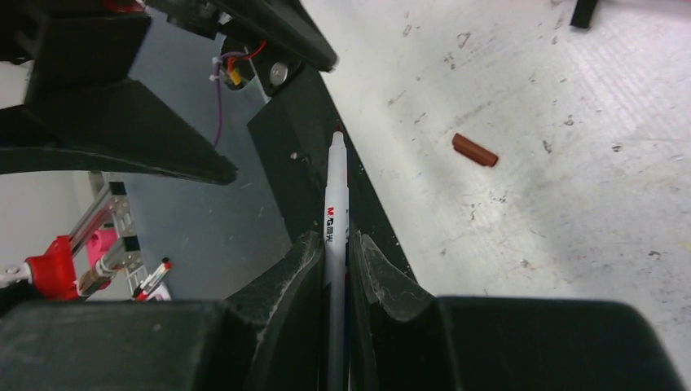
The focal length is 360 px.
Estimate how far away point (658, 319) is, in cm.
23.9
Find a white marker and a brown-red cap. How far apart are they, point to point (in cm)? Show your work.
White marker: pixel (334, 204), depth ≈ 14.4 cm
Brown-red cap: pixel (474, 150), depth ≈ 30.2 cm
Offset across the image ≈ 12.4 cm
Depth offset = 30.2 − 14.4 = 15.8 cm
Straight-line distance = √(offset across the image² + depth offset²) = √(12.4² + 15.8²) = 20.1 cm
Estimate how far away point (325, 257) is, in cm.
12.8
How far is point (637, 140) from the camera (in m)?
0.245
